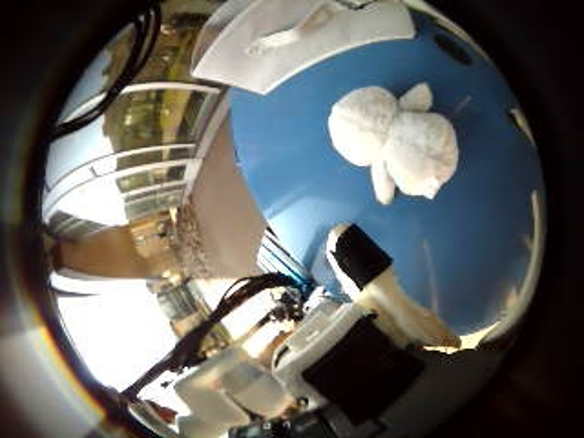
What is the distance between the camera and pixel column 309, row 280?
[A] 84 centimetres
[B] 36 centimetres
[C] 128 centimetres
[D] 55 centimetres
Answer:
B
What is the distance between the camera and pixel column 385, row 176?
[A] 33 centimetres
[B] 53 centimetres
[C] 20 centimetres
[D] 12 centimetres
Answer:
D
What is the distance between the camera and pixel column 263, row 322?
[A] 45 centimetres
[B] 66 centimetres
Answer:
B
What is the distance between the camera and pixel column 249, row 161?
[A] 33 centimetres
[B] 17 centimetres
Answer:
A
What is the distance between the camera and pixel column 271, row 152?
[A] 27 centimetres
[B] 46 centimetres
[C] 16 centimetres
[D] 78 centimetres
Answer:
A
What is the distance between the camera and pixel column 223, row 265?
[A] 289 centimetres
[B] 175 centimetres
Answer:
A
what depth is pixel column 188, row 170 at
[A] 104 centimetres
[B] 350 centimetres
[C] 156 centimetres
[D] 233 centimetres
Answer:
D
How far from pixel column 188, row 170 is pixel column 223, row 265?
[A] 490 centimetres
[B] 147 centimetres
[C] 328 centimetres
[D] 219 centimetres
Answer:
D
